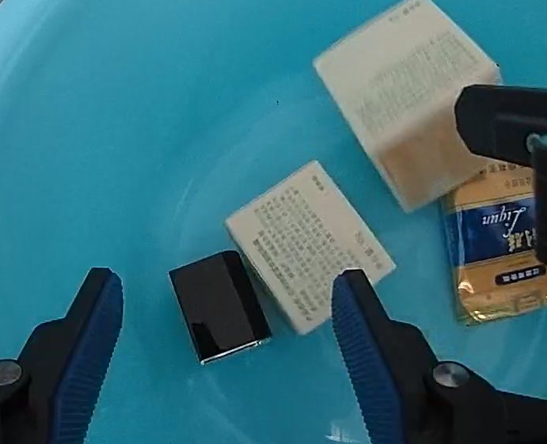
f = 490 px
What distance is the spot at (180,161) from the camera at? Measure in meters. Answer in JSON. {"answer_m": 0.21}
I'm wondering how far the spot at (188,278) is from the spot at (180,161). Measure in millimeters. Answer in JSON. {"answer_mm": 53}
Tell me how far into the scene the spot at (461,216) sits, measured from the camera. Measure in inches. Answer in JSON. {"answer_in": 8}
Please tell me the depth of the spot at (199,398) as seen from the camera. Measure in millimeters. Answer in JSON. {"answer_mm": 199}
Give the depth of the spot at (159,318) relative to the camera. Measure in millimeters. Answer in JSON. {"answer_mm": 199}
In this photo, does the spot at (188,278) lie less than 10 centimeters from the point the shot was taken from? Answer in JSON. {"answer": false}
